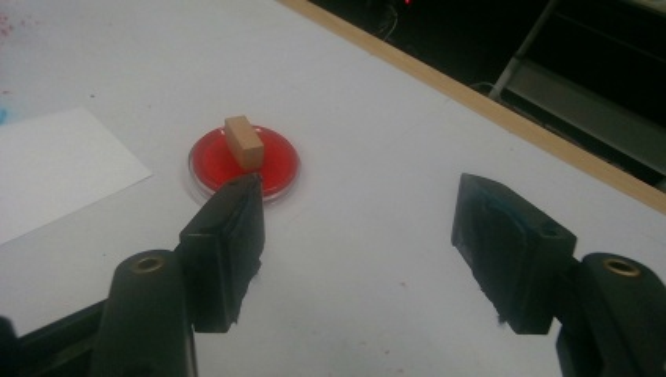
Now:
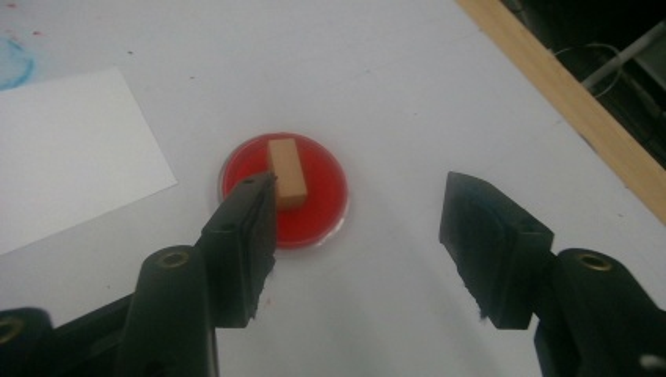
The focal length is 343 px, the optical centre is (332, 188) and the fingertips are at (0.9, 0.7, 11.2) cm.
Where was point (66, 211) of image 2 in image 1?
[52, 207]
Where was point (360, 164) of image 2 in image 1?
[304, 144]
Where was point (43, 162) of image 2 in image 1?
[25, 176]
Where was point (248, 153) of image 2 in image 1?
[209, 141]
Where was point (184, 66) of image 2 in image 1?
[141, 100]
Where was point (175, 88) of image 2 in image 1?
[136, 114]
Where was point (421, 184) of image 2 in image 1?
[358, 153]
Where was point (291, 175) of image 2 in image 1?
[248, 135]
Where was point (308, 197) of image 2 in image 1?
[265, 156]
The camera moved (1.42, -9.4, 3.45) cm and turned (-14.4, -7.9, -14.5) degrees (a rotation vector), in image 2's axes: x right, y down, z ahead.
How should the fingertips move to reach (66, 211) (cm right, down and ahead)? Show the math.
Same point in image 1: (52, 207)
Lens distortion: small
Without the rotation = (52, 207) rotated by (14.4, 7.9, 14.5) degrees = (128, 61)
Disparity in y = 61 - 211 = -150 px
Pixels from centre = 61 - 188 = -127 px
Depth = (focal length · move down - pixels from centre · move ahead) / disparity = (343 · (-9.4) - (-127) · 3.45) / (-150) = (-3224.2 - (-438.15)) / (-150) = -2786.05 / (-150) = 18.6 cm
Right of the camera ≈ -14.6 cm
Down from the camera ≈ 1.3 cm
Offset = (right, down, depth) - fingertips = (-14.6, 1.3, 18.6) - (0.9, 0.7, 11.2) = (-15.5, 0.6, 7.4) cm
Between the fingers? no
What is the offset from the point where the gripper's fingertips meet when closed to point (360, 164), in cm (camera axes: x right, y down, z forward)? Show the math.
Same point in image 1: (304, 144)
Lens distortion: small
Without the rotation = (304, 144) rotated by (14.4, 7.9, 14.5) degrees = (375, 52)
Disparity in y = 52 - 164 = -112 px
Pixels from centre = 52 - 188 = -136 px
Depth = (focal length · move down - pixels from centre · move ahead) / disparity = (343 · (-9.4) - (-136) · 3.45) / (-112) = (-3224.2 - (-469.2)) / (-112) = -2755 / (-112) = 24.6 cm
Right of the camera = (x - centre x) · depth / focal length = (360 - 332) · 24.6 / 343 = 2.0 cm
Down from the camera = (y - centre y) · depth / focal length = (164 - 188) · 24.6 / 343 = -1.7 cm
Offset = (right, down, depth) - fingertips = (2.0, -1.7, 24.6) - (0.9, 0.7, 11.2) = (1.1, -2.4, 13.4) cm
Between the fingers? no
